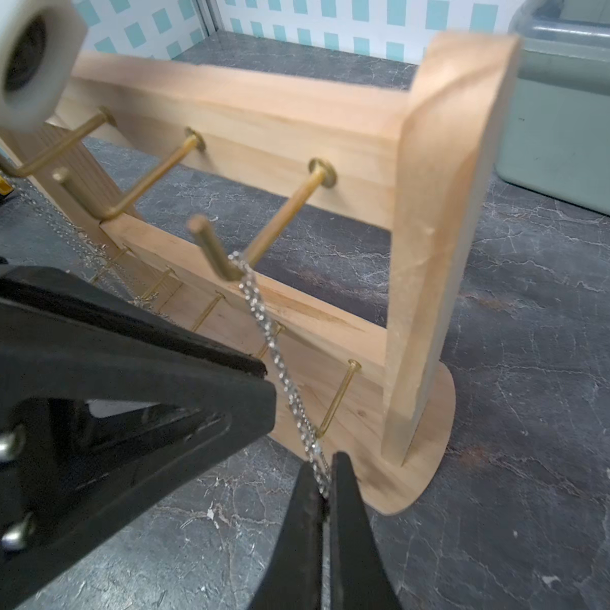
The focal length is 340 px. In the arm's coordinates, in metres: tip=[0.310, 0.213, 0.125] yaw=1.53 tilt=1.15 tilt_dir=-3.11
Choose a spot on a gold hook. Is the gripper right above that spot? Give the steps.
Gold hook: pixel (210, 247)
Going straight down, the gripper lands at: (354, 538)
Error right in the image ≈ -0.007 m
Error up in the image ≈ 0.017 m
Image right, in the arm's axes = (cos(yaw), sin(yaw)) = (cos(1.53), sin(1.53)) = (0.041, 0.999)
Image up, in the arm's axes = (-sin(yaw), cos(yaw)) = (-0.999, 0.041)
Move = error right · image right + error up · image up = -0.007 · (0.041, 0.999) + 0.017 · (-0.999, 0.041) = (-0.017, -0.006) m
New position = tip + move = (0.310, 0.213) + (-0.017, -0.006) = (0.293, 0.207) m
Length of the move = √((-0.017)² + (-0.006)²) = 0.018 m
Lined up (within 0.02 m)? 0.018 < 0.02, so yes
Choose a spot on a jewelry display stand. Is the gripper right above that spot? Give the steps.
Jewelry display stand: pixel (438, 238)
Going straight down, the gripper lands at: (354, 538)
Error right in the image ≈ 0.029 m
Error up in the image ≈ 0.026 m
Image right, in the arm's axes = (cos(yaw), sin(yaw)) = (cos(1.53), sin(1.53)) = (0.041, 0.999)
Image up, in the arm's axes = (-sin(yaw), cos(yaw)) = (-0.999, 0.041)
Move = error right · image right + error up · image up = 0.029 · (0.041, 0.999) + 0.026 · (-0.999, 0.041) = (-0.025, 0.030) m
New position = tip + move = (0.310, 0.213) + (-0.025, 0.030) = (0.285, 0.243) m
Length of the move = √((-0.025)² + 0.030²) = 0.039 m
Lined up (within 0.02 m)? 0.039 ≥ 0.02, so no
